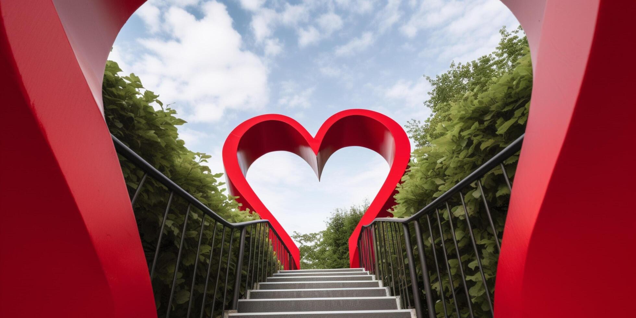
The z-distance from the camera to the stair step seen at (317, 304) is 3.52m.
Relative to the camera, the spot at pixel (593, 234) sits at a depth of 2.11m.
From the viewpoint of this photo, the spot at pixel (617, 164) is 2.02m away.
The distance between the lens and the spot at pixel (604, 67) is 1.92m.
